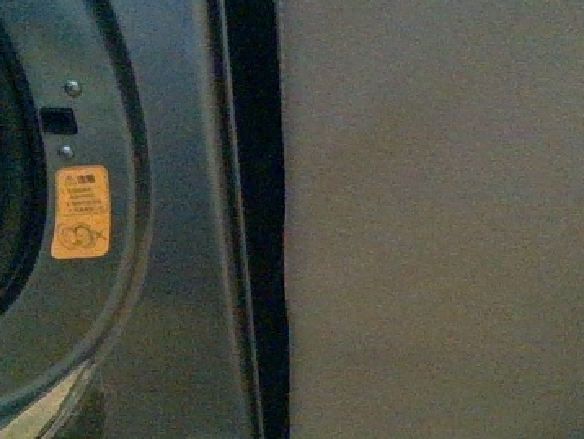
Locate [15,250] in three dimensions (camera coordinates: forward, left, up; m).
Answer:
(0.400, 0.169, -0.019)

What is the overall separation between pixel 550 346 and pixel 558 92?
0.170 m

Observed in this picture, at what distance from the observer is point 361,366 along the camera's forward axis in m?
0.445

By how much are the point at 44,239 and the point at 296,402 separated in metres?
0.215

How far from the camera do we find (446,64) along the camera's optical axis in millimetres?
325

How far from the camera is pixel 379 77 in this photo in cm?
33.4

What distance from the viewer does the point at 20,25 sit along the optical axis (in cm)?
32.3

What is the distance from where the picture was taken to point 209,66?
0.327m

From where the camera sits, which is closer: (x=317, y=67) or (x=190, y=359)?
(x=317, y=67)

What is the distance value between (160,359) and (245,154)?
0.496 feet

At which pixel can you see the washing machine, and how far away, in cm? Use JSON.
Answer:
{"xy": [167, 70], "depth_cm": 32.6}

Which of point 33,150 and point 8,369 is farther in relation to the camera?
point 8,369

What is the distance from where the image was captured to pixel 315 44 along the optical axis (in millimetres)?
332

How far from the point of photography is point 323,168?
36.9cm

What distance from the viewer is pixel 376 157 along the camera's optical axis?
0.359m

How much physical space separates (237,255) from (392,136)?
11.8cm

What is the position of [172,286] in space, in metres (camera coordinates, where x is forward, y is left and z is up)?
(0.396, 0.073, -0.041)
